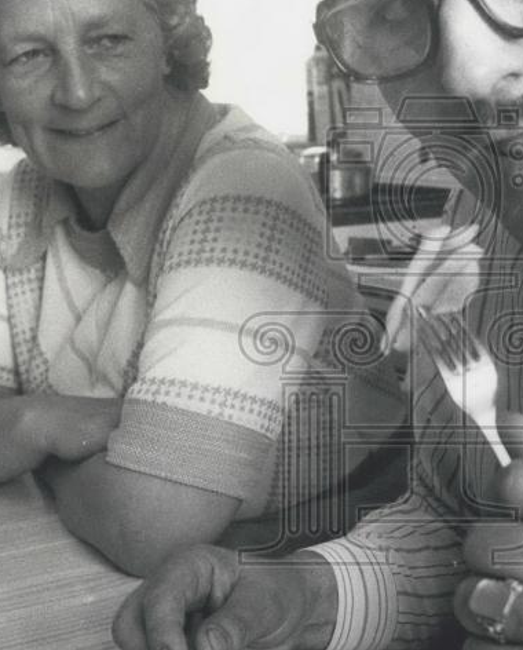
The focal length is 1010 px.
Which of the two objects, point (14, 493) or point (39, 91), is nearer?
point (39, 91)

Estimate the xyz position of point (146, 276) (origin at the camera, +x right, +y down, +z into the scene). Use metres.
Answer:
(-0.10, -0.04, 0.85)

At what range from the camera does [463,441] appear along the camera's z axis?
792mm

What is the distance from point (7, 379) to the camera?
0.98 m

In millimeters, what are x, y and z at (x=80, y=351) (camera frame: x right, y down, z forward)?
(-164, 25, 920)

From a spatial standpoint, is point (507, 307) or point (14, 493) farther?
point (14, 493)

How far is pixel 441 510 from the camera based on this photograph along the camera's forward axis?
86 cm

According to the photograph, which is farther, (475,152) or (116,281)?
(116,281)

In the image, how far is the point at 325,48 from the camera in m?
0.71

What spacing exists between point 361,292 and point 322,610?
27 cm

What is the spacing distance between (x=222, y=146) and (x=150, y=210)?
0.29 feet

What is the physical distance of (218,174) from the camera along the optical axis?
2.60 ft

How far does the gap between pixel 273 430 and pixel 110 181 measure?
0.24 meters

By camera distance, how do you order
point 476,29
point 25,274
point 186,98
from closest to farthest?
point 476,29 < point 186,98 < point 25,274

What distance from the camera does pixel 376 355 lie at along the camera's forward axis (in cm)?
80

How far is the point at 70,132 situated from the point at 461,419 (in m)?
0.37

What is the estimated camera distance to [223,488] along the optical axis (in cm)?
83

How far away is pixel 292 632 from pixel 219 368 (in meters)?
0.22

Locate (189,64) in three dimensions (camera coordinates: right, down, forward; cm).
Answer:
(-5, -19, 74)

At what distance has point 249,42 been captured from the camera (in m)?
0.73

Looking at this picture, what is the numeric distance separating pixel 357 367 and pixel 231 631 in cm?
23

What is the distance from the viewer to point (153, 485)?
32.8 inches

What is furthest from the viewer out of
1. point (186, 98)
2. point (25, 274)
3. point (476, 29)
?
point (25, 274)
